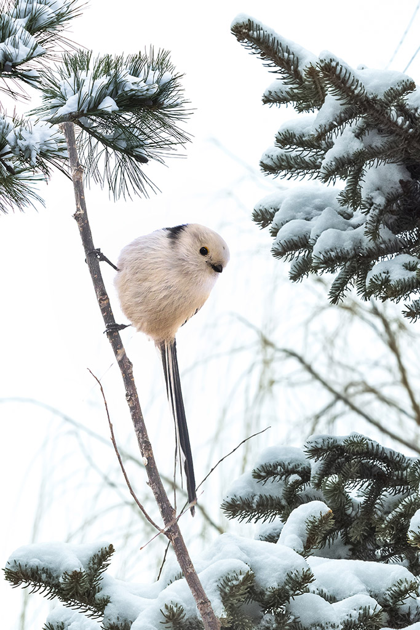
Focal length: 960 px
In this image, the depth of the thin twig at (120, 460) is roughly 15.8 inches.
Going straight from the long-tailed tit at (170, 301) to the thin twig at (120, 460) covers 4.3 inches.
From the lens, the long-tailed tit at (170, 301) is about 19.1 inches away.
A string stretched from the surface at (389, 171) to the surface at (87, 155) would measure 6.7 inches.
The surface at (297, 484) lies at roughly 21.2 inches from the camera.
